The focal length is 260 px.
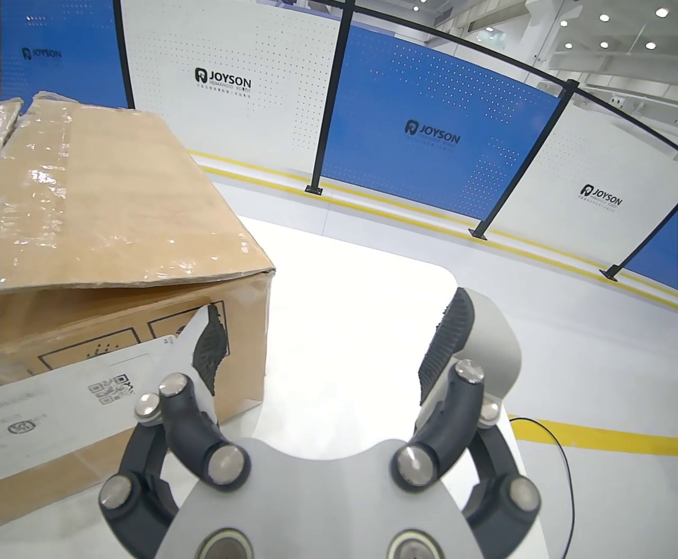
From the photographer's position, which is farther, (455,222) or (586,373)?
(455,222)

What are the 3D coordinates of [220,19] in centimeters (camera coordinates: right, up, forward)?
(-68.8, 168.7, 147.7)

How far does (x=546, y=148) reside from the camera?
170.5cm

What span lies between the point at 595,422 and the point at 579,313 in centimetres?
90.3

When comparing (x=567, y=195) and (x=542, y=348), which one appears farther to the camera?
(x=567, y=195)

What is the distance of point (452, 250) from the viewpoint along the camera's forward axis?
71.65 inches

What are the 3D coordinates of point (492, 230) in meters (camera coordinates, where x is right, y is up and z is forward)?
(1.397, 0.475, 2.164)

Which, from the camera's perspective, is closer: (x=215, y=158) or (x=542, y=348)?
(x=542, y=348)

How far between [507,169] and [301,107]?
158.6 centimetres

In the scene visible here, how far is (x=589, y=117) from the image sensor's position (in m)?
1.53

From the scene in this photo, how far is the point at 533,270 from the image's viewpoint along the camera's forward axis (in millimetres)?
1910

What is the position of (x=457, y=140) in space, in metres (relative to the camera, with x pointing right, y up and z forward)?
(0.912, 1.038, 1.771)

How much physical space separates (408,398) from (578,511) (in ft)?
3.53

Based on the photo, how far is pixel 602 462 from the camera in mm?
929

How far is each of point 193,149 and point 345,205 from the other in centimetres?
133.4

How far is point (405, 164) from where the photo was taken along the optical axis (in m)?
1.93

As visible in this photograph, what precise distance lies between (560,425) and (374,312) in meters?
1.22

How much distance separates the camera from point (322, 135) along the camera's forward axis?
1.87 m

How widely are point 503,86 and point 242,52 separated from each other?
1.71 meters

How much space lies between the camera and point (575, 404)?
1080mm

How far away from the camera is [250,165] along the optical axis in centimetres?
208.8
